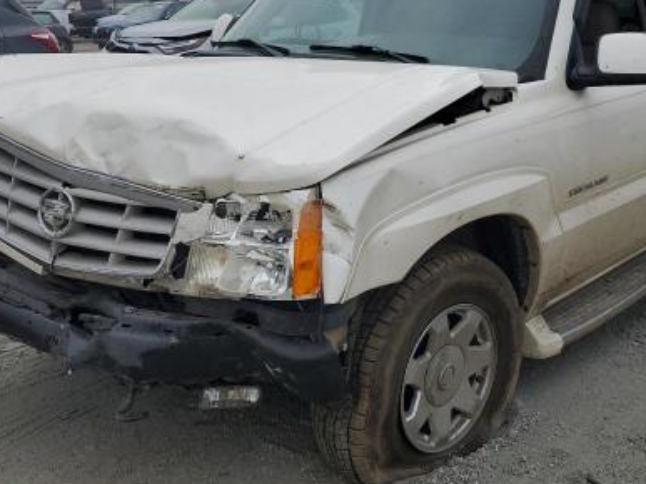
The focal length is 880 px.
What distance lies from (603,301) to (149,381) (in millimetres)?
2191

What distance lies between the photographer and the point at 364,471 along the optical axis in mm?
2978

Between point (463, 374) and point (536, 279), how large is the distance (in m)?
0.53

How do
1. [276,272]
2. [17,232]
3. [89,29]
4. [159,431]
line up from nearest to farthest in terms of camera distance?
[276,272], [17,232], [159,431], [89,29]

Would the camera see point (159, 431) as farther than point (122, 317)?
Yes

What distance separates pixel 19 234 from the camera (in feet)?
9.85

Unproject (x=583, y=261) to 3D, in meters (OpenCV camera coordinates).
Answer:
(1.13, 0.08, 3.74)

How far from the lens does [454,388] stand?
3.17 m

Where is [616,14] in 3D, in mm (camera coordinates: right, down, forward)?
(1374, -1067, 3994)

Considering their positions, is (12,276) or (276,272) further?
(12,276)

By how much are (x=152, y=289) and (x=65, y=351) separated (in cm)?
38

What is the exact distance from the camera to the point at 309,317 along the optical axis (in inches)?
100

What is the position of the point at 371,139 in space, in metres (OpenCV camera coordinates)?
(0.14, -0.30, 2.56)

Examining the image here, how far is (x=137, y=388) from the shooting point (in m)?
2.89

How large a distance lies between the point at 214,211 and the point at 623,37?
5.94 ft

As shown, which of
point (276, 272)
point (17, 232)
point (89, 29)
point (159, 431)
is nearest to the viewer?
point (276, 272)

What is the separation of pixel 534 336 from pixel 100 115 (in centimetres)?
186

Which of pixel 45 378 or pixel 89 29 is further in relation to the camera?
pixel 89 29

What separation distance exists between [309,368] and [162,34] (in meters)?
11.3

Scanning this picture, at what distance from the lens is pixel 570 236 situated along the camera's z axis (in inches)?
139

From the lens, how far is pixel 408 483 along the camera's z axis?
124 inches

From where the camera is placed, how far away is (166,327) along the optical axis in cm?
266

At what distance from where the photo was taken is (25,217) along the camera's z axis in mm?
2966
